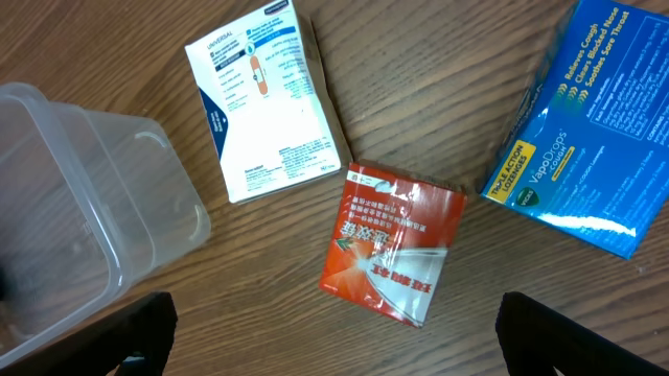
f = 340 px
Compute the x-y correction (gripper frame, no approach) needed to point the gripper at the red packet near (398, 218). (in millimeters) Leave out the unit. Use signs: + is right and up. 39, -30
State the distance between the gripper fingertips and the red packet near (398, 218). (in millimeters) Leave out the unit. 115
